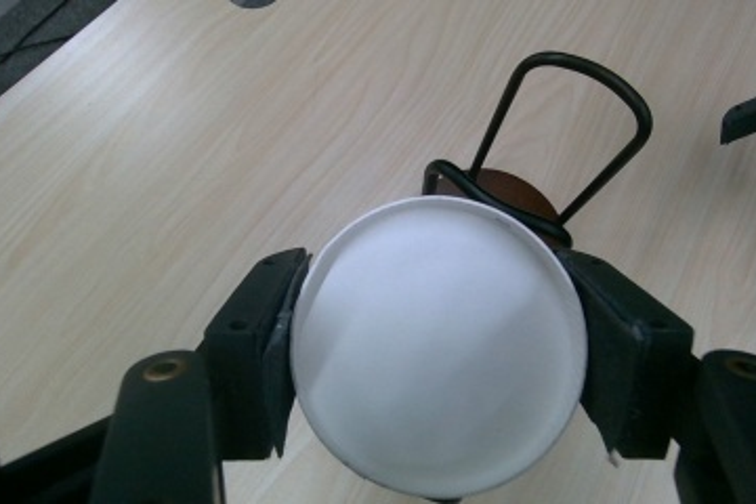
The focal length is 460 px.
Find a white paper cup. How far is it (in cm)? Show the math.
Location: (437, 330)
Opposite edges: (292, 348), (584, 348)
Size in the image = 584 - 292 = 292 px
Real size ~ 5.2 cm
Depth = focal length * real size / size in the image = 460 * 5.2 / 292 = 8.2 cm
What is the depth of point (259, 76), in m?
0.356
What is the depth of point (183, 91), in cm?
34.9
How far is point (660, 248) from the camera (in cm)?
31.4
